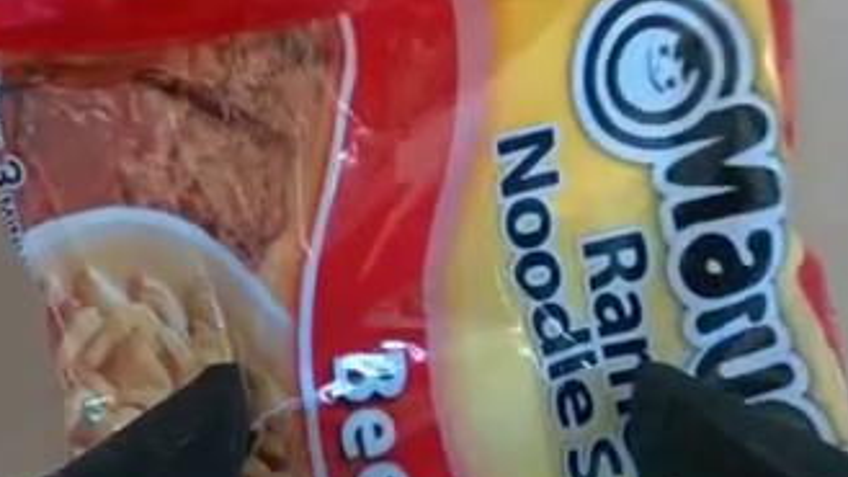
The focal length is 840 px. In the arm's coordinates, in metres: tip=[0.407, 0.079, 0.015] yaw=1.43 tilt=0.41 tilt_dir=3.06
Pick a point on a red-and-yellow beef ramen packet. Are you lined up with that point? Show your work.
Red-and-yellow beef ramen packet: pixel (431, 302)
Spot straight below the gripper: (431, 419)
Offset right in the picture ≈ -0.001 m
Offset up in the picture ≈ 0.015 m
Picture right, in the arm's axes = (cos(yaw), sin(yaw)) = (cos(1.43), sin(1.43)) = (0.140, 0.990)
Picture up, in the arm's axes = (-sin(yaw), cos(yaw)) = (-0.990, 0.140)
Move = offset right × picture right + offset up × picture up = -0.001 × (0.140, 0.990) + 0.015 × (-0.990, 0.140) = (-0.015, 0.001) m
New position = tip + move = (0.407, 0.079) + (-0.015, 0.001) = (0.392, 0.080) m
Distance to move = √((-0.015)² + 0.001²) = 0.015 m
Lined up (within 0.02 m)? 0.015 < 0.02, so yes
